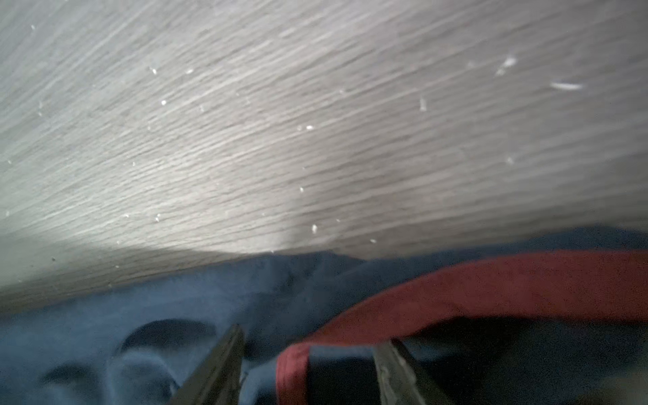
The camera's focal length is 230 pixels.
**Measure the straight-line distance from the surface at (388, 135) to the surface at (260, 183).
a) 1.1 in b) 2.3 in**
b

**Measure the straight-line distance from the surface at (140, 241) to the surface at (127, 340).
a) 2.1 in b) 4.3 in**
a

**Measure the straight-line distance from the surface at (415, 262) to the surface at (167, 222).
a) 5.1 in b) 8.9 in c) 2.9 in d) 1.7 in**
a

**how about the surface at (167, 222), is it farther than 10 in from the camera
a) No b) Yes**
a

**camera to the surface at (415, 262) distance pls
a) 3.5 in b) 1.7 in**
a

